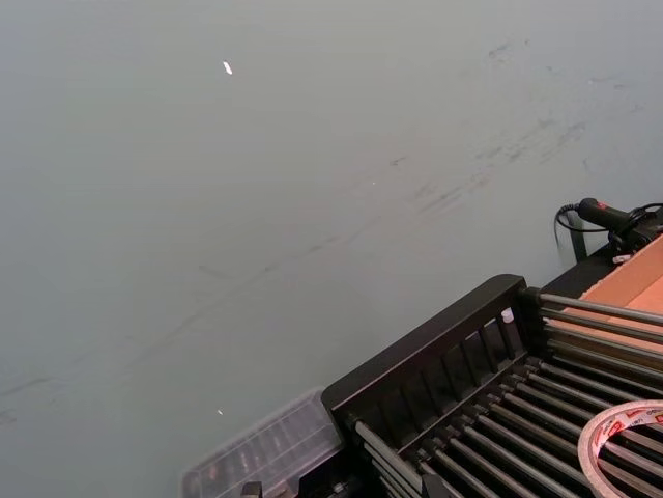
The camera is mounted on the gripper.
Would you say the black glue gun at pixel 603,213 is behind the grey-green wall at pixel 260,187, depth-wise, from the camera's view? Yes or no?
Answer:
yes
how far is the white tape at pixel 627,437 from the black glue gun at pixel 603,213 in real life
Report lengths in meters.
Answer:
about 0.348 meters
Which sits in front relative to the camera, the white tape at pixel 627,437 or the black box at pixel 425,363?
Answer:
the white tape
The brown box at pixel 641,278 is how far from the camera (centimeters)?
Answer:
about 44.8 centimeters
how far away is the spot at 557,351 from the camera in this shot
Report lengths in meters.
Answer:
about 0.417 meters
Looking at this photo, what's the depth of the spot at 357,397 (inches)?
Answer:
about 15.0 inches
